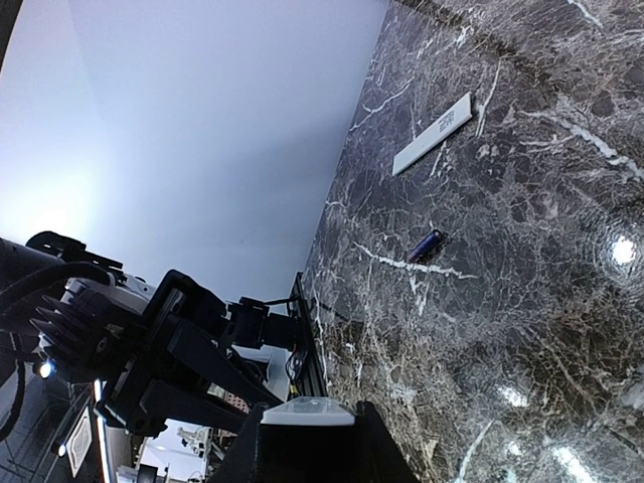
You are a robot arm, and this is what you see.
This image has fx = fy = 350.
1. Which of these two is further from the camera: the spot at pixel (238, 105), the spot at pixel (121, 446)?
the spot at pixel (121, 446)
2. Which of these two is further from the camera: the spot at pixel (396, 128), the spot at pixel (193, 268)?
the spot at pixel (193, 268)
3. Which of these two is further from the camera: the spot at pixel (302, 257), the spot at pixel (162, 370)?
the spot at pixel (302, 257)
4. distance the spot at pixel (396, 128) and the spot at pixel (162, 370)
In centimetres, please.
39.9 cm
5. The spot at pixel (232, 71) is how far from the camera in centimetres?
67.7 cm
